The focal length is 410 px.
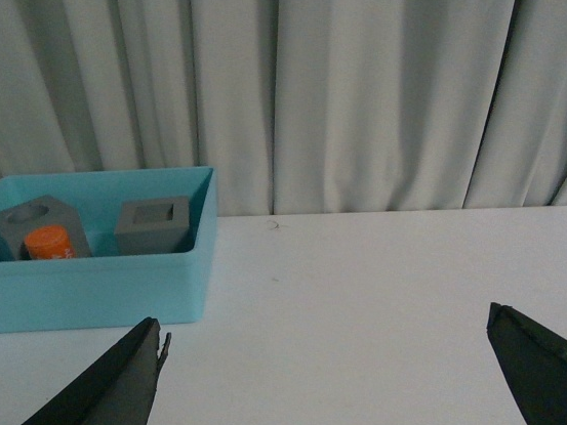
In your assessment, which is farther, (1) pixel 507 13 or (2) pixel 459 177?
(2) pixel 459 177

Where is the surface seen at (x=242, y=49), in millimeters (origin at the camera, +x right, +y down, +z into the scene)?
(-55, -219, 555)

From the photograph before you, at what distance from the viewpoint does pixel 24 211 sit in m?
0.543

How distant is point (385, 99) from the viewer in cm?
59.9

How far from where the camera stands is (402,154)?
0.652m

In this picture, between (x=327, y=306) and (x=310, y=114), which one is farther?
(x=310, y=114)

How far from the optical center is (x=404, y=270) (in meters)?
0.552

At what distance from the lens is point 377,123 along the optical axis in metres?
0.616

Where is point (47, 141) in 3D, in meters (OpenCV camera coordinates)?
(-0.356, -0.107, 0.609)

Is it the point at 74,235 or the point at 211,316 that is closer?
the point at 211,316

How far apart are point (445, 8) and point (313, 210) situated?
13.44 inches

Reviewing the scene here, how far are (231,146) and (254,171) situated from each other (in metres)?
0.056

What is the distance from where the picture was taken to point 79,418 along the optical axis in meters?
0.065

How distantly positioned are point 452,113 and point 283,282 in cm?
34.5

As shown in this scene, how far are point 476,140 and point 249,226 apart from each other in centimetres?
36.8

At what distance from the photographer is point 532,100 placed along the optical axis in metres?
0.588

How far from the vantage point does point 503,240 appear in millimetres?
613
